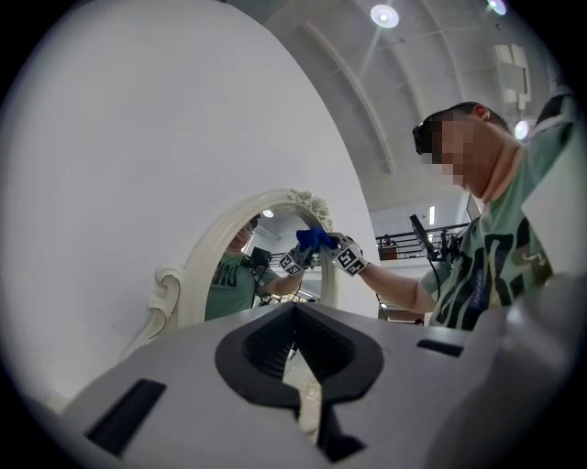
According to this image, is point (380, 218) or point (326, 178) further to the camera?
point (380, 218)

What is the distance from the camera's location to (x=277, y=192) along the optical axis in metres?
0.390

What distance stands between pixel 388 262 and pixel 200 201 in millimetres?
4474

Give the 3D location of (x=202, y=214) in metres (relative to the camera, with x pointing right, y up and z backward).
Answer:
(-0.195, 0.042, -0.261)

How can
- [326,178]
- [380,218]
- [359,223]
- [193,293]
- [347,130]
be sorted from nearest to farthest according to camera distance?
[193,293], [326,178], [359,223], [347,130], [380,218]

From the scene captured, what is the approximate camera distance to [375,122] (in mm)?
3345

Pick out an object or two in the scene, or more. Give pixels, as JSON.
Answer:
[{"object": "mirror", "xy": [239, 276]}]

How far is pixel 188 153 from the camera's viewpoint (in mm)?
244

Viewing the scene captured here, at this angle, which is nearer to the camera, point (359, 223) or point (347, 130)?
point (359, 223)

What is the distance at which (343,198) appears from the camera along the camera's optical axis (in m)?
0.921

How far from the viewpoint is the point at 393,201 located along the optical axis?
502.9 centimetres

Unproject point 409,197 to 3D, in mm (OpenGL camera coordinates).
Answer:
(4650, 1501, -4549)

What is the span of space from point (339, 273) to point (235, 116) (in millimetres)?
728

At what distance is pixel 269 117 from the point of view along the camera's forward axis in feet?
1.535

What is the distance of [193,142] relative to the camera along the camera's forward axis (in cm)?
25.3

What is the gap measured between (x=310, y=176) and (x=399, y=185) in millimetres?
5847

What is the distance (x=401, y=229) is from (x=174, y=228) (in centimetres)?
650.8

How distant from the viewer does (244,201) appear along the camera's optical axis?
1.037 ft
